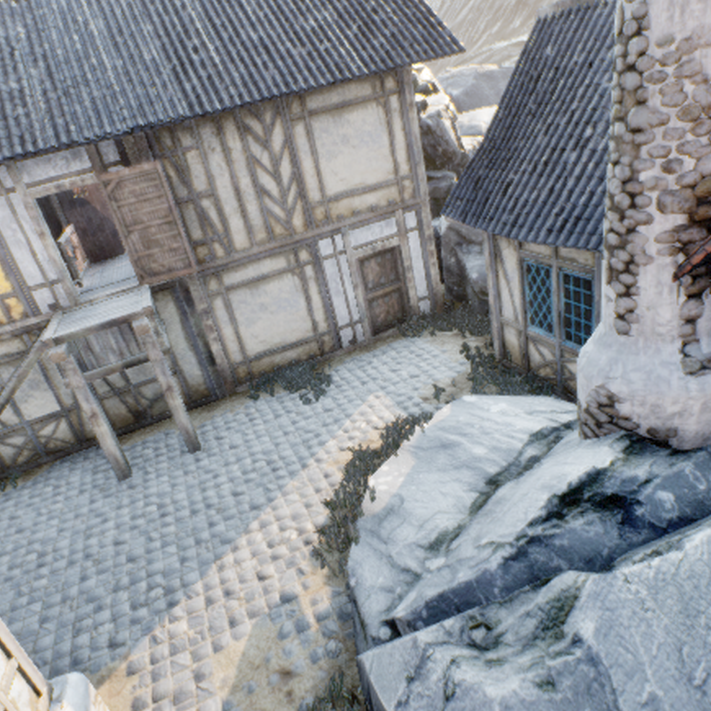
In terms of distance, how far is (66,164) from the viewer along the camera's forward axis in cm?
940

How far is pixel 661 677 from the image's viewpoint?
12.7 ft

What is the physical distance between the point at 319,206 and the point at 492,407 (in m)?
5.74

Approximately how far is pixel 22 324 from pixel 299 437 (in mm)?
5872

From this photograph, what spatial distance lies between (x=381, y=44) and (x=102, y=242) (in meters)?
9.33

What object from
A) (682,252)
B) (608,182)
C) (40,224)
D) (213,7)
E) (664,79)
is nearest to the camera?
(664,79)

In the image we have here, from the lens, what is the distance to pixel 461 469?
760cm

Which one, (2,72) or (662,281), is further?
(2,72)

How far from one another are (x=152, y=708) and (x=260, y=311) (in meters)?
7.81

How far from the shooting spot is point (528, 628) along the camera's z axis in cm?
432

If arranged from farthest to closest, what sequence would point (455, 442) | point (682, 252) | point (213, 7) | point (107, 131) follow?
1. point (213, 7)
2. point (107, 131)
3. point (455, 442)
4. point (682, 252)

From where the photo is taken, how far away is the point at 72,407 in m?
10.8

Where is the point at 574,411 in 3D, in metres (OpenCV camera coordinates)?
(3.46, 0.89, 8.47)

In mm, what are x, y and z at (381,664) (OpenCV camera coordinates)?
(231, 2851, 4827)

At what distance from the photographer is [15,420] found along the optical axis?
10.5 metres

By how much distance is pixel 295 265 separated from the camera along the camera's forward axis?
1167 cm

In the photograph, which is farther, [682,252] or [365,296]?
[365,296]

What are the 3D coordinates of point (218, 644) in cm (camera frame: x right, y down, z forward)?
(-168, 352, 627)

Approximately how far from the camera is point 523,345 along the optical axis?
387 inches

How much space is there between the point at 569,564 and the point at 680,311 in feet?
8.79

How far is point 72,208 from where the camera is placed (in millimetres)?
14194

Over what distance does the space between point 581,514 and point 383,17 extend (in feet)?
34.9

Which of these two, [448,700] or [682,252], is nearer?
[448,700]
